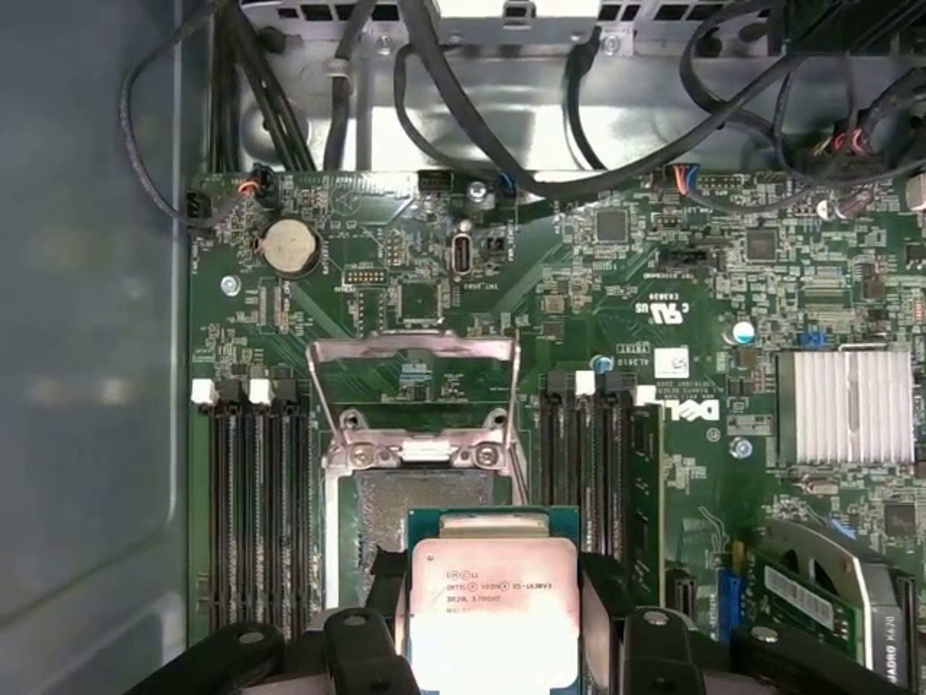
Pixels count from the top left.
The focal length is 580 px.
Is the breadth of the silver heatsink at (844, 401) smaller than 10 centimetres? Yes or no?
Yes.
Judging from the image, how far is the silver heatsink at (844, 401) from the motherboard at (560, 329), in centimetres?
approx 11.0 centimetres
